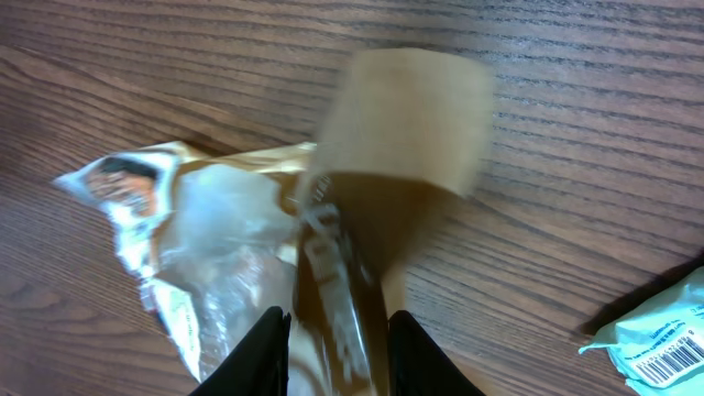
On which side should I place a label so it sits over the barcode at <663, 367>, left or right?
right
If a curtain were drawn across the photo starting from the left edge, would the teal packet at <651, 341> be hidden before the centre is?
no
Suppose the image is mirrored so that its top and bottom trade places. Is the teal packet at <651, 341> then on the right or left side?
right
